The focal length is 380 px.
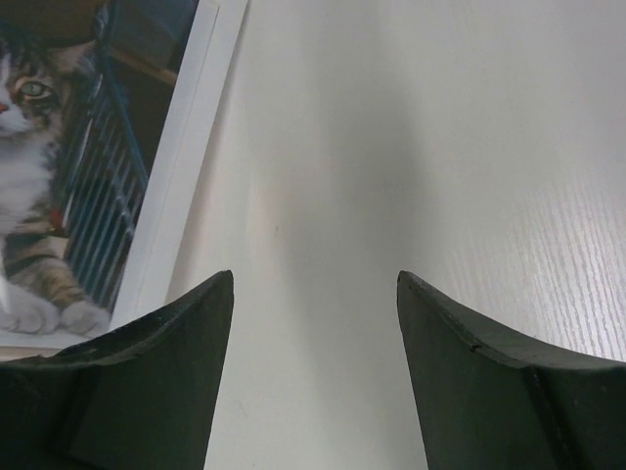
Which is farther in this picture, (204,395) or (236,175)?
(236,175)

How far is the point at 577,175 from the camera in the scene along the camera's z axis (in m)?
0.267

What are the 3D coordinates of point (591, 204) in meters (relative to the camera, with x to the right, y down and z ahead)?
(0.190, -0.023, 0.264)

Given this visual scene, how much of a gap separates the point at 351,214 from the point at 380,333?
0.328 feet

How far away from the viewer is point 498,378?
6.8 cm

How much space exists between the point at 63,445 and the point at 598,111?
1.085ft

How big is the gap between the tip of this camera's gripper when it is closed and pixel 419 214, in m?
0.180

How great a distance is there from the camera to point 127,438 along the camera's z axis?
0.233 ft

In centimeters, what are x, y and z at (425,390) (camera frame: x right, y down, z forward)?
(3.3, 4.5, 11.4)

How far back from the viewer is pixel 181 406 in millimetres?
94

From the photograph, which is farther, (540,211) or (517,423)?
(540,211)

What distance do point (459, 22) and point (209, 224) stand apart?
276 millimetres

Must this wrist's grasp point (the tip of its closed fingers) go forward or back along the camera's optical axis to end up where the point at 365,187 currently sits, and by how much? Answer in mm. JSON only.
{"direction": "forward", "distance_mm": 173}

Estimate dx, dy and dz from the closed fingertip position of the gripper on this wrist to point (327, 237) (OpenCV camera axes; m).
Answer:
(0.012, -0.017, 0.185)

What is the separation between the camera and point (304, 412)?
0.342 meters

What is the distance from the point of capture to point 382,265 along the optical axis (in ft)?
1.037

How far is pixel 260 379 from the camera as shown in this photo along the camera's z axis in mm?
358

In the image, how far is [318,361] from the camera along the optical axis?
0.337 meters

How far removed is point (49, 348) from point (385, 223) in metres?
0.274

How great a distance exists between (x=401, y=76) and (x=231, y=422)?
346mm

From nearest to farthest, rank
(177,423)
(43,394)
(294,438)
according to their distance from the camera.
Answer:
1. (43,394)
2. (177,423)
3. (294,438)

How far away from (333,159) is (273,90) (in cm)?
8.8

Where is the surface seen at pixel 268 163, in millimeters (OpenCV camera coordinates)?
(-42, -68, 357)

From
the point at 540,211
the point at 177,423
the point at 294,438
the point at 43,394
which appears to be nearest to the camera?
the point at 43,394

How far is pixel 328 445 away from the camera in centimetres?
33.4

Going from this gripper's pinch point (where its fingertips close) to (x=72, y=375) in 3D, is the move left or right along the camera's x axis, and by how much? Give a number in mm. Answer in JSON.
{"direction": "left", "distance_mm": 33}
